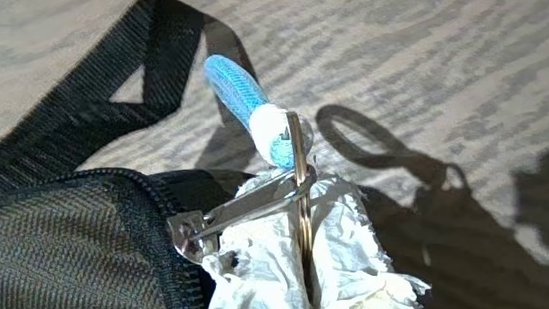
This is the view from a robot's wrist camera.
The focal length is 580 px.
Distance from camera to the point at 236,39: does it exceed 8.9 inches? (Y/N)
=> Y
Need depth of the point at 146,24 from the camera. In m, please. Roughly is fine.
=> 0.34 meters
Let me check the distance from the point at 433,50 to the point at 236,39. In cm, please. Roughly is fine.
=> 11 centimeters
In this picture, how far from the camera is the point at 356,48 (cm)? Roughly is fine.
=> 31 centimeters
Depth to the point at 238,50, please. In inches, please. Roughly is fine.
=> 13 inches
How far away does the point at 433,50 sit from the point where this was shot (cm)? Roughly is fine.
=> 30 centimeters
